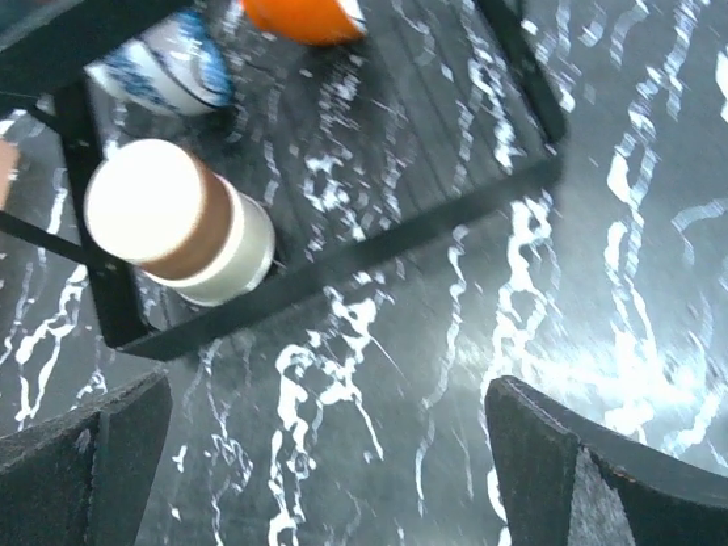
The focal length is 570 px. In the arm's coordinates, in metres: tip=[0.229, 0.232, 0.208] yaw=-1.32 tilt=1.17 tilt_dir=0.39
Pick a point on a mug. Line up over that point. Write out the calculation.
Mug: at (171, 219)
Where the gripper would land: (442, 436)
Gap right in the picture ≈ -0.110 m
Gap up in the picture ≈ 0.101 m
Picture right, in the arm's axes = (cos(yaw), sin(yaw)) = (cos(-1.32), sin(-1.32)) = (0.248, -0.969)
Picture up, in the arm's axes = (-sin(yaw), cos(yaw)) = (0.969, 0.248)
Move = gap right · picture right + gap up · picture up = -0.110 · (0.248, -0.969) + 0.101 · (0.969, 0.248) = (0.071, 0.132) m
Goal = tip + move = (0.229, 0.232) + (0.071, 0.132) = (0.300, 0.364) m
Length of the move = √(0.071² + 0.132²) = 0.150 m
Lined up before moving (within 0.02 m)? 0.150 ≥ 0.02, so no
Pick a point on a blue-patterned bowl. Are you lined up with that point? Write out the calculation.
Blue-patterned bowl: at (163, 72)
Where the gripper would land: (442, 436)
Gap right in the picture ≈ -0.136 m
Gap up in the picture ≈ 0.204 m
Picture right, in the arm's axes = (cos(yaw), sin(yaw)) = (cos(-1.32), sin(-1.32)) = (0.248, -0.969)
Picture up, in the arm's axes = (-sin(yaw), cos(yaw)) = (0.969, 0.248)
Move = gap right · picture right + gap up · picture up = -0.136 · (0.248, -0.969) + 0.204 · (0.969, 0.248) = (0.164, 0.182) m
Goal = tip + move = (0.229, 0.232) + (0.164, 0.182) = (0.393, 0.414) m
Length of the move = √(0.164² + 0.182²) = 0.245 m
Lined up (within 0.02 m)? 0.245 ≥ 0.02, so no
